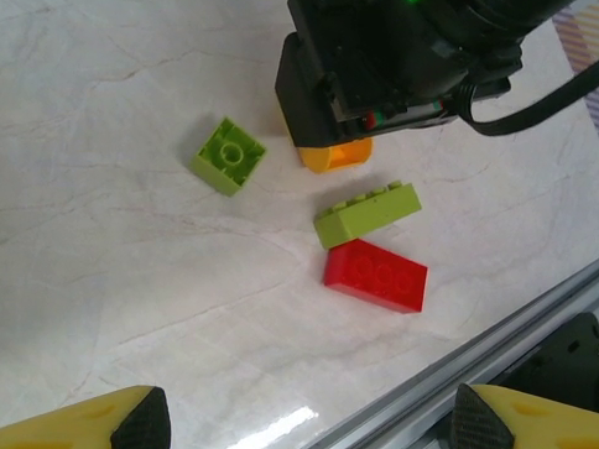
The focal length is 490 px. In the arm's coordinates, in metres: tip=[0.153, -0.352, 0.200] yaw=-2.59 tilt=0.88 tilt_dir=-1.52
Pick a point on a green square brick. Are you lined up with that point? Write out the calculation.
Green square brick: pixel (229, 155)
Spot straight below the gripper: (129, 387)
Gap right in the image ~ 0.040 m
Gap up in the image ~ 0.128 m
Image right, in the arm's axes = (cos(yaw), sin(yaw)) = (cos(-2.59), sin(-2.59)) = (-0.852, -0.524)
Image up, in the arm's axes = (-sin(yaw), cos(yaw)) = (0.524, -0.852)
Move = gap right * image right + gap up * image up = 0.040 * (-0.852, -0.524) + 0.128 * (0.524, -0.852) = (0.033, -0.130) m
Target = tip + move = (0.153, -0.352) + (0.033, -0.130) = (0.186, -0.482) m
Distance to move = sqrt(0.033**2 + (-0.130)**2) = 0.134 m
Lined up (within 0.02 m)? 0.134 >= 0.02, so no
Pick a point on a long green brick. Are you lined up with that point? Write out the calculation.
Long green brick: pixel (366, 213)
Spot straight below the gripper: (129, 387)
Gap right in the image ~ 0.124 m
Gap up in the image ~ 0.100 m
Image right, in the arm's axes = (cos(yaw), sin(yaw)) = (cos(-2.59), sin(-2.59)) = (-0.852, -0.524)
Image up, in the arm's axes = (-sin(yaw), cos(yaw)) = (0.524, -0.852)
Move = gap right * image right + gap up * image up = 0.124 * (-0.852, -0.524) + 0.100 * (0.524, -0.852) = (-0.053, -0.150) m
Target = tip + move = (0.153, -0.352) + (-0.053, -0.150) = (0.100, -0.502) m
Distance to move = sqrt((-0.053)**2 + (-0.150)**2) = 0.159 m
Lined up (within 0.02 m)? 0.159 >= 0.02, so no
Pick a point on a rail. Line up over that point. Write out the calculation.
Rail: pixel (413, 387)
Spot straight below the gripper: (129, 387)
Gap right in the image ~ 0.182 m
Gap up in the image ~ -0.003 m
Image right, in the arm's axes = (cos(yaw), sin(yaw)) = (cos(-2.59), sin(-2.59)) = (-0.852, -0.524)
Image up, in the arm's axes = (-sin(yaw), cos(yaw)) = (0.524, -0.852)
Move = gap right * image right + gap up * image up = 0.182 * (-0.852, -0.524) + (-0.003) * (0.524, -0.852) = (-0.157, -0.093) m
Target = tip + move = (0.153, -0.352) + (-0.157, -0.093) = (-0.004, -0.445) m
Distance to move = sqrt((-0.157)**2 + (-0.093)**2) = 0.182 m
Already lined up (within 0.02 m)? 0.182 >= 0.02, so no
